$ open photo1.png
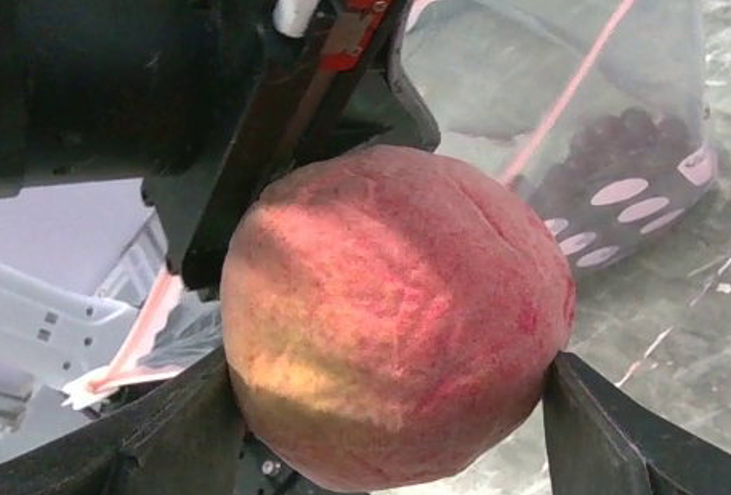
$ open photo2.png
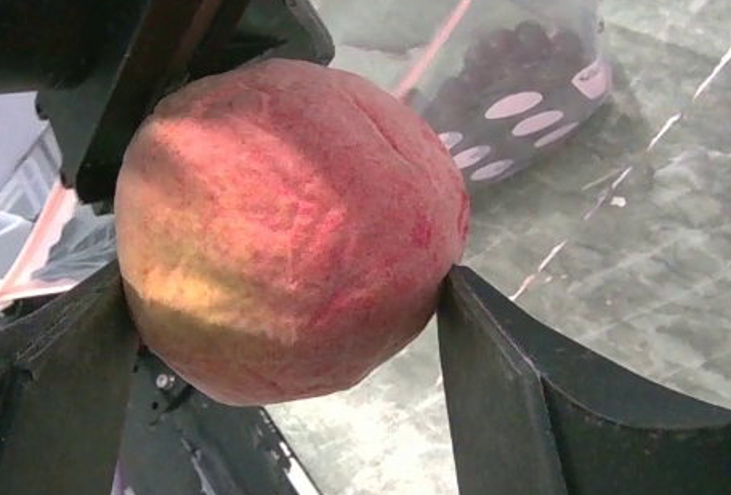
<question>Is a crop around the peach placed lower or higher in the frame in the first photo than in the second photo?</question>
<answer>lower</answer>
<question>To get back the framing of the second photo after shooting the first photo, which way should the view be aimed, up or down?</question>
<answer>down</answer>
